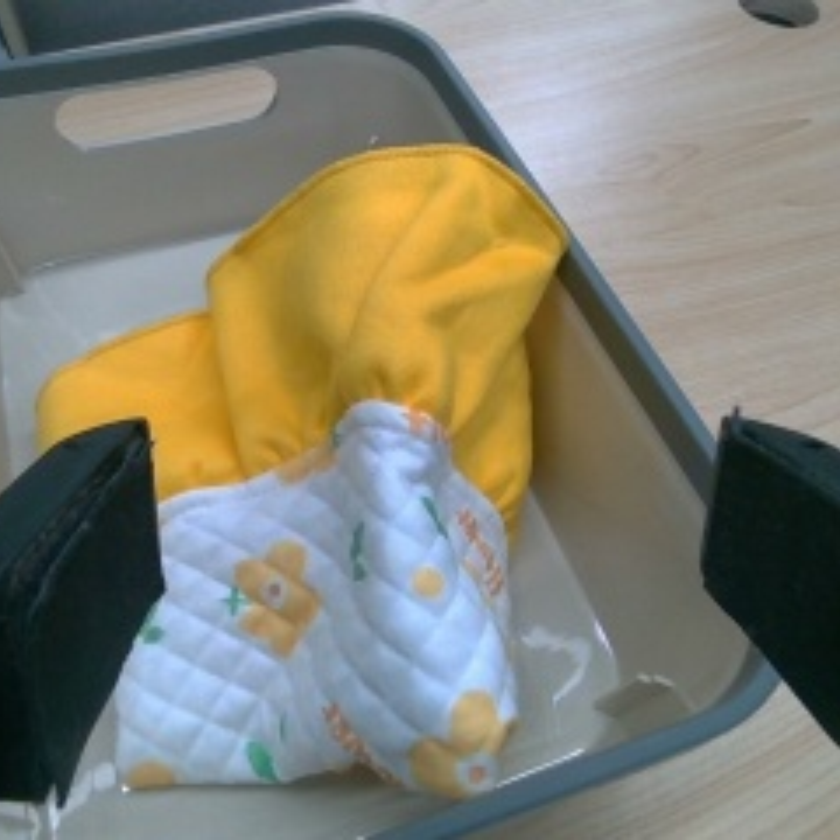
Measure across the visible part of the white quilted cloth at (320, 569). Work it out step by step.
Actual size ≈ 8.3 cm
Edges: (314, 770), (325, 445)
Size in the image = √((325 − 314)² + (770 − 445)²) = 325 px
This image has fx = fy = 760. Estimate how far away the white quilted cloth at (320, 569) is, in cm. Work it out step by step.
Depth = focal length × actual size / size in the image = 760 × 8.3 / 325 = 19.4 cm
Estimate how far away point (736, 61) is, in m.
0.435
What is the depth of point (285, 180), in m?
0.327
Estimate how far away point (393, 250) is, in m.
0.192
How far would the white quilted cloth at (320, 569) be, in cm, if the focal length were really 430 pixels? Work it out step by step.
Depth = focal length × actual size / size in the image = 430 × 8.3 / 325 = 11.0 cm
